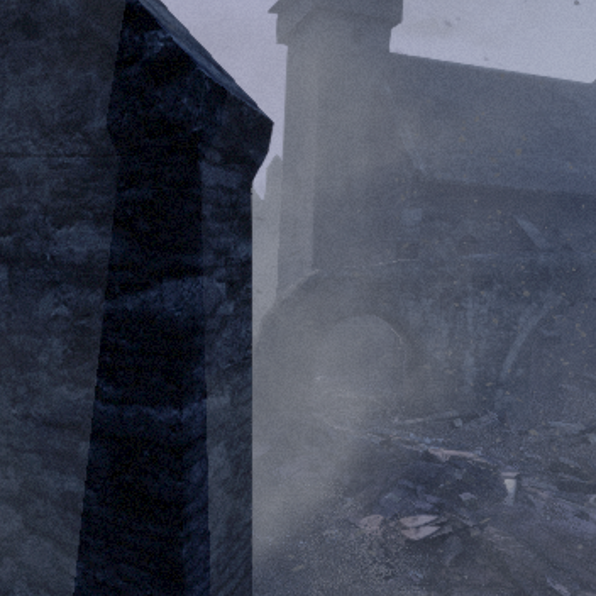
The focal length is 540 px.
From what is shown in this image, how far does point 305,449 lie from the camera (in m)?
11.8

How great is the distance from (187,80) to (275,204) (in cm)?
4580

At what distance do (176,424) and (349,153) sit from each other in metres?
19.9

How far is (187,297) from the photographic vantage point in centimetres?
184

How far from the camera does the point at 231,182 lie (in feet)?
7.07

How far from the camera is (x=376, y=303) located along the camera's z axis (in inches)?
567

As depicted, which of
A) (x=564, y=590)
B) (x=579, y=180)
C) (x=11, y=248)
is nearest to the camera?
(x=11, y=248)

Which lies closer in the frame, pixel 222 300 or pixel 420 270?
pixel 222 300

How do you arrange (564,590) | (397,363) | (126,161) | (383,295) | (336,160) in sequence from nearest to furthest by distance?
(126,161)
(564,590)
(383,295)
(397,363)
(336,160)

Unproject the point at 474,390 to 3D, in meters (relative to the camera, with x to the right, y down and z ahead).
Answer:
(4.48, 2.27, 15.58)

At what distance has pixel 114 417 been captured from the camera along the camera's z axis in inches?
76.1

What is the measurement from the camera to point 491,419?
15.3 m

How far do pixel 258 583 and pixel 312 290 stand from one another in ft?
24.5

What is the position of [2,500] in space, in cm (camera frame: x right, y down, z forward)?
(-117, 79, 210)

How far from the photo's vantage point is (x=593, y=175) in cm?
2280

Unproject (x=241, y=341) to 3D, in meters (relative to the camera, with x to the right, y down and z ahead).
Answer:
(-0.25, 0.17, 2.31)

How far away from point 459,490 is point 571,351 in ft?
46.1

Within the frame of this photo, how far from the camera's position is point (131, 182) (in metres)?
1.84

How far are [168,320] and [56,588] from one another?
3.65 ft

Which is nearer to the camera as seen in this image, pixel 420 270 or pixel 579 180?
pixel 420 270

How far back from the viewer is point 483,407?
1572cm

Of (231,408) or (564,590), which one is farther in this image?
(564,590)

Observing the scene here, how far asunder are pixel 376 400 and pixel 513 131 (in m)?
13.2
